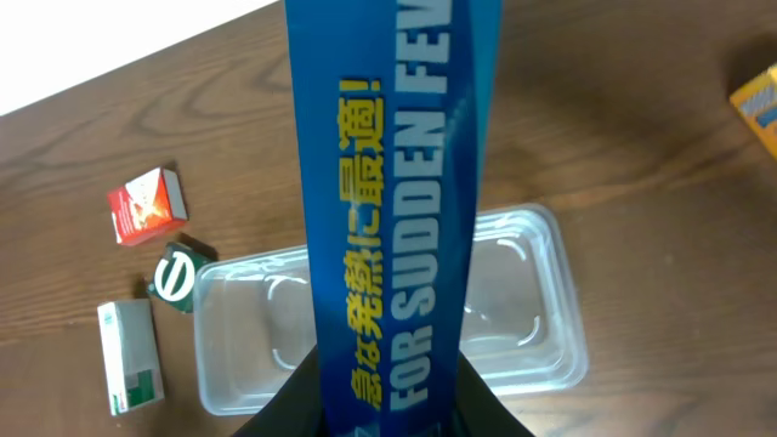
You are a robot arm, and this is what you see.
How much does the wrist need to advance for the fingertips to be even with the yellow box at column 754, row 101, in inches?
The yellow box at column 754, row 101 is 10.5 in ahead.

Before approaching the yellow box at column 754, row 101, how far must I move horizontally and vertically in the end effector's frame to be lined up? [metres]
It's 0.306 m to the right and 0.024 m up in the gripper's frame.

